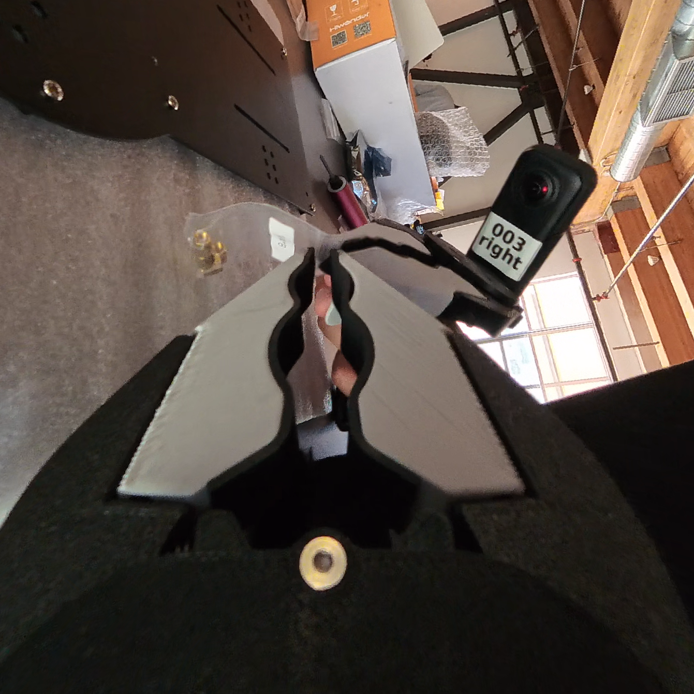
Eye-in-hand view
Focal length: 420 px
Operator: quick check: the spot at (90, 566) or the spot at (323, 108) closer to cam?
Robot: spot at (90, 566)
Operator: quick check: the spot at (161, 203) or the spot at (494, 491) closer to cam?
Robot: spot at (494, 491)
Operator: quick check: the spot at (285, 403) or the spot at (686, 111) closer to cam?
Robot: spot at (285, 403)
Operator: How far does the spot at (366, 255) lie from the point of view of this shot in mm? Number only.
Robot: 166
